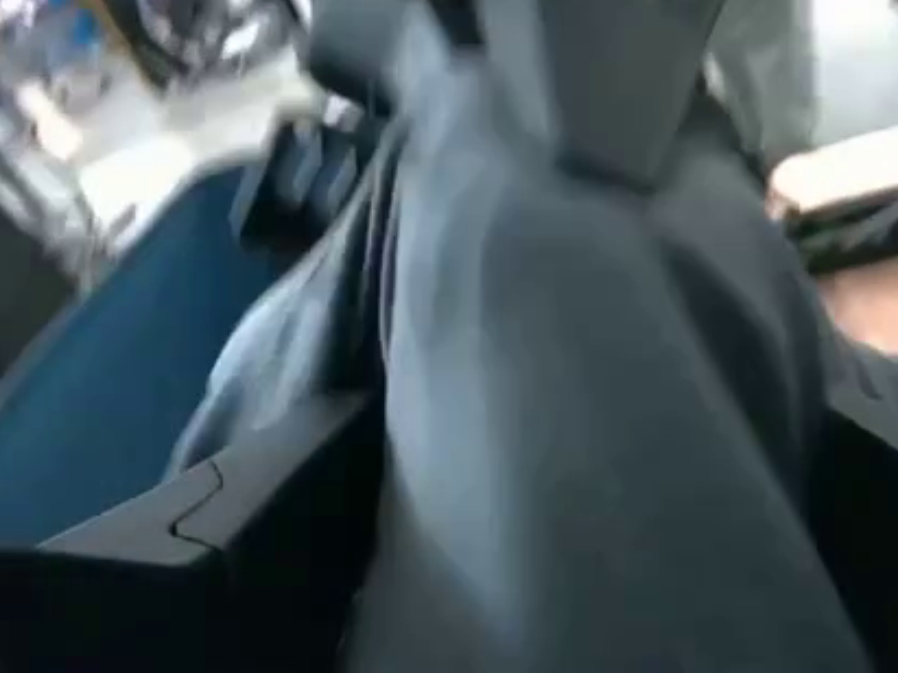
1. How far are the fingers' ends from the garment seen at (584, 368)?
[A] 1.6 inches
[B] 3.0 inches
A
